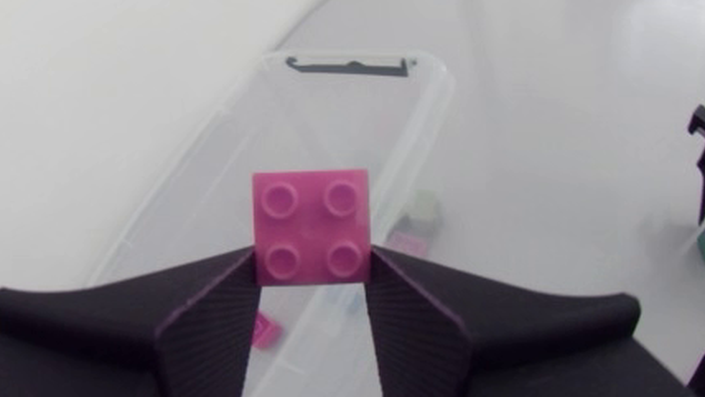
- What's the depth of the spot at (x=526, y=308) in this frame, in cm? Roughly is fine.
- 5 centimeters.
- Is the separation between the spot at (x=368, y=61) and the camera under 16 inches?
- Yes.
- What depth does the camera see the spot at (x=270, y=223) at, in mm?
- 96 millimeters.
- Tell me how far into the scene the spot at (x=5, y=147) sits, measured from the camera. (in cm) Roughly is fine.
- 34 centimeters.
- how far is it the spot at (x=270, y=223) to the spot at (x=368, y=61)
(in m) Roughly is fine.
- 0.21 meters.
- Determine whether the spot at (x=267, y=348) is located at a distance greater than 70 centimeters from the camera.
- No.
